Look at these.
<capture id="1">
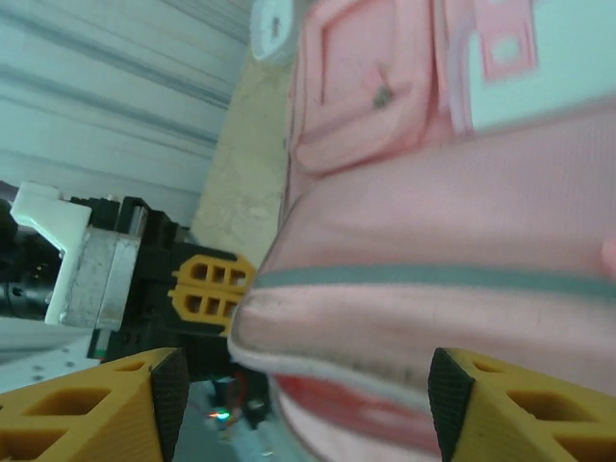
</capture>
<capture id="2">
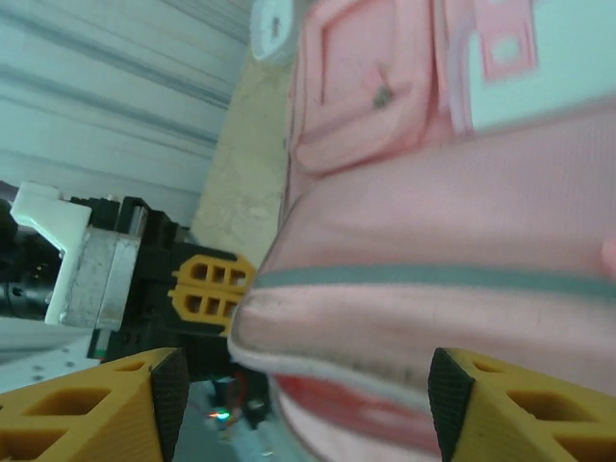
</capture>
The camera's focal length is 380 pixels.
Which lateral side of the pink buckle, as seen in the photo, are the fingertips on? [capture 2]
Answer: left
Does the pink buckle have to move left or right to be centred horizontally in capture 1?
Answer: left
